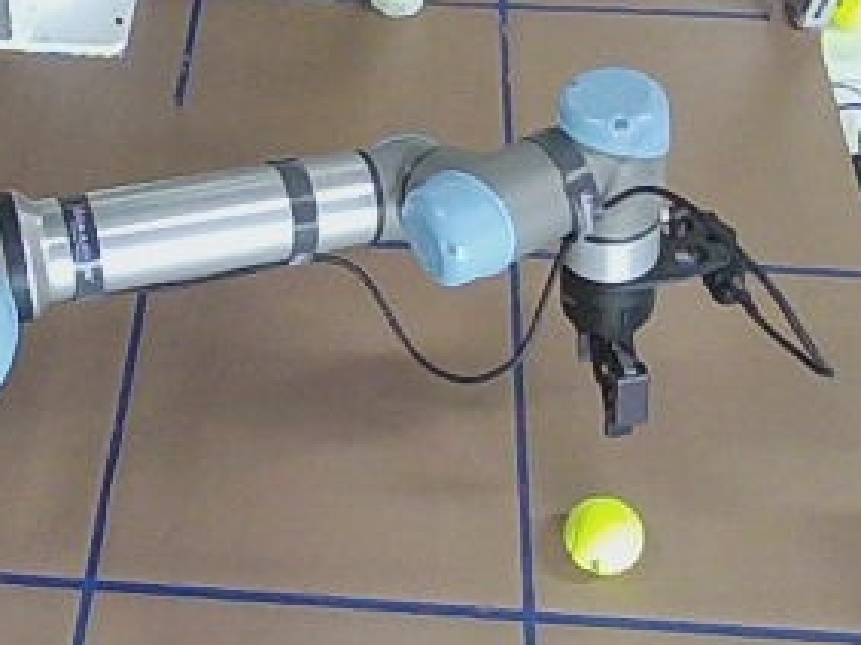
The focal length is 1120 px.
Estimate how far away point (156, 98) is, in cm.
136.2
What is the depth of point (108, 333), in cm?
117.6
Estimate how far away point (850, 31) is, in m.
1.577
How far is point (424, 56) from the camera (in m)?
1.409
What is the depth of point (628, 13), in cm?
145.9
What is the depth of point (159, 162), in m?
1.313
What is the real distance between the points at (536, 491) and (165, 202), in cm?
49.1
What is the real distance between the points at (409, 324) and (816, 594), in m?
0.456
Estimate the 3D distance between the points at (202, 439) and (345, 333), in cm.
19.0
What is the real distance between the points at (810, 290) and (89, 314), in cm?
77.3
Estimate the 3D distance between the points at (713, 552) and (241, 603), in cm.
43.8
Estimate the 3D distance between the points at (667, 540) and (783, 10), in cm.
76.0
